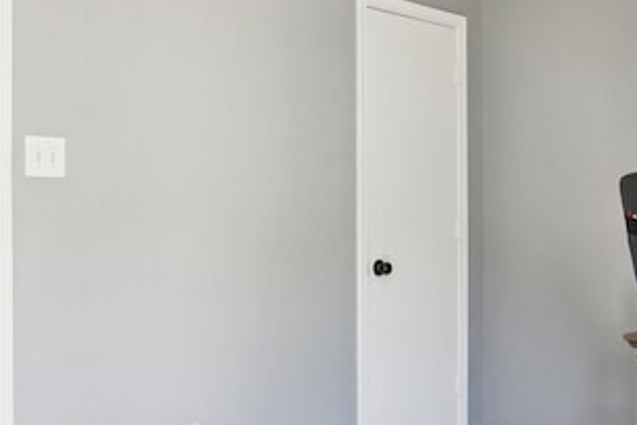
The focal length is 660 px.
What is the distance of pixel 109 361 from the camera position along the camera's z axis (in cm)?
208

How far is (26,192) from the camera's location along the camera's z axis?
1.89m

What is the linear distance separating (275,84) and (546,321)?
1.69 m

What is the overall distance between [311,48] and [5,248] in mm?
1451

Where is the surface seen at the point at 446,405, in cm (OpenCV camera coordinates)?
(59, 92, 330)

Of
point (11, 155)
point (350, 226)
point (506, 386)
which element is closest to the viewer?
point (11, 155)

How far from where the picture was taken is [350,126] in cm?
284

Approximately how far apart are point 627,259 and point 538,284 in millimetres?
404

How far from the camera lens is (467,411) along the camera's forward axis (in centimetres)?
340

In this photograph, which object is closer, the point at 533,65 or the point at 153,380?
the point at 153,380

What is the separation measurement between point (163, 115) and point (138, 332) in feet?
2.45

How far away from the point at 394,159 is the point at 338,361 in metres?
0.93

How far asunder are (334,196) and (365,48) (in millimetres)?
658

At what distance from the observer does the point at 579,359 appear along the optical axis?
10.3ft

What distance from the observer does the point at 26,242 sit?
6.21 ft

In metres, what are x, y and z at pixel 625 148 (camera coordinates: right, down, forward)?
(1.24, -0.26, 3.02)

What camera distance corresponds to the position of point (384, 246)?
3002 mm

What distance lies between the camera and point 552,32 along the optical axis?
10.6 ft

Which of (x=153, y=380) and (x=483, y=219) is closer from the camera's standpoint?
(x=153, y=380)

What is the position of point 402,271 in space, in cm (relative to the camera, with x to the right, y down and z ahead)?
(36, 27, 309)

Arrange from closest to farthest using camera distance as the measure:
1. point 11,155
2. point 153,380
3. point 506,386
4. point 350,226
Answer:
point 11,155 < point 153,380 < point 350,226 < point 506,386

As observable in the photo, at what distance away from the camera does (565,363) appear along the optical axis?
3187mm
